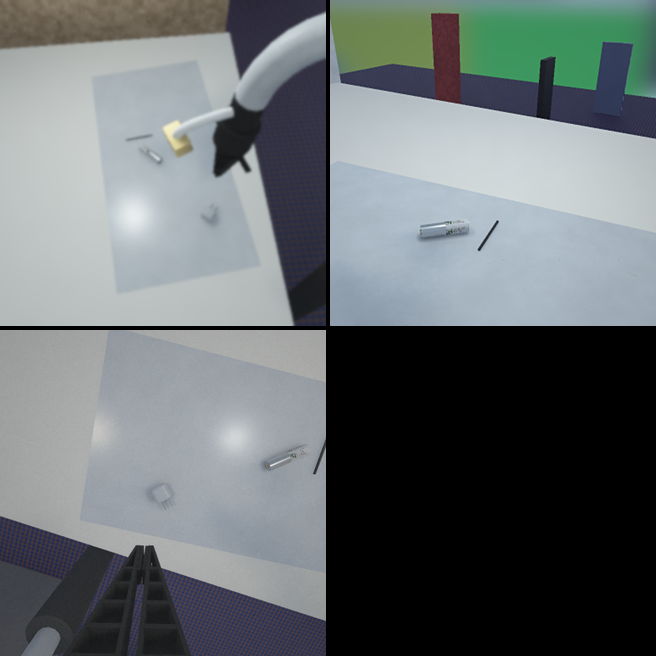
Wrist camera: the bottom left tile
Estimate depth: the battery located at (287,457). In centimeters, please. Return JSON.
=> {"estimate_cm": 31.5}
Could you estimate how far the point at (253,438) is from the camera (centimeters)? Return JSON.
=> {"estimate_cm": 32.7}
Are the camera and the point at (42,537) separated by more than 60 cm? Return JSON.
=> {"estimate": true}
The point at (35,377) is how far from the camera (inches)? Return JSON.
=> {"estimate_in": 12.2}
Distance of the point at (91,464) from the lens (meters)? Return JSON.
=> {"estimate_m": 0.336}
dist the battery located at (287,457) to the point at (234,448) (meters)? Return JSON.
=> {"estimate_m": 0.080}
